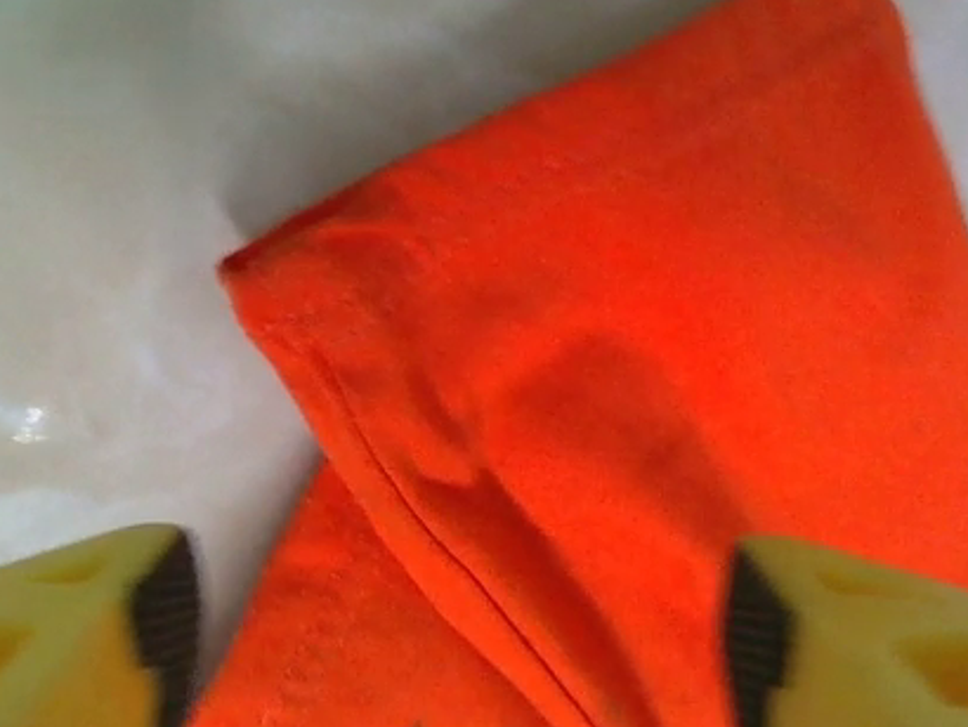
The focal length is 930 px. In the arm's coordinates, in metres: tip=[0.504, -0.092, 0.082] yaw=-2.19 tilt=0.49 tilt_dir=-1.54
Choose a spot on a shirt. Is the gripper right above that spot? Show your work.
Shirt: pixel (657, 369)
Spot straight below the gripper: (331, 412)
Error right in the image ≈ 0.058 m
Error up in the image ≈ 0.000 m
Image right, in the arm's axes = (cos(yaw), sin(yaw)) = (cos(-2.19), sin(-2.19)) = (-0.580, -0.814)
Image up, in the arm's axes = (-sin(yaw), cos(yaw)) = (0.814, -0.580)
Move = error right × image right + error up × image up = 0.058 × (-0.580, -0.814) + 0.000 × (0.814, -0.580) = (-0.034, -0.047) m
Target = tip + move = (0.504, -0.092) + (-0.034, -0.047) = (0.470, -0.139) m
Distance to move = √((-0.034)² + (-0.047)²) = 0.058 m
Lined up (within 0.02 m)? 0.058 ≥ 0.02, so no
